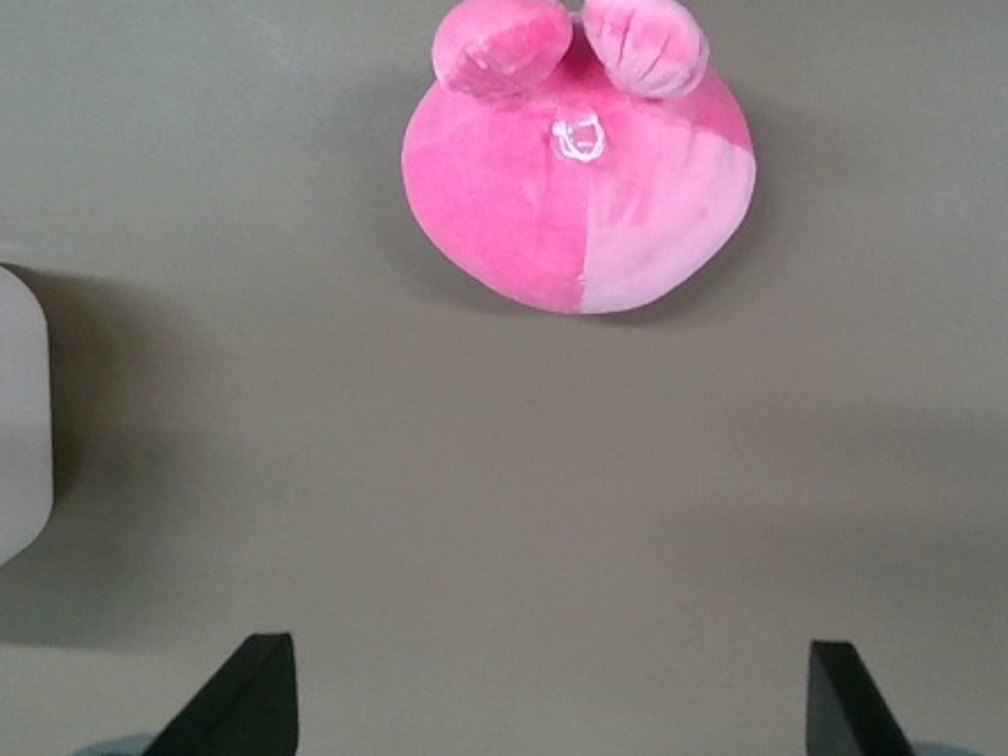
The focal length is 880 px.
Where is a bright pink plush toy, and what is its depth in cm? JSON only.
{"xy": [580, 150], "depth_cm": 38.7}
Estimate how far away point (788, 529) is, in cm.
57.3
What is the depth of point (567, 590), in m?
0.582
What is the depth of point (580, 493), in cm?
57.1
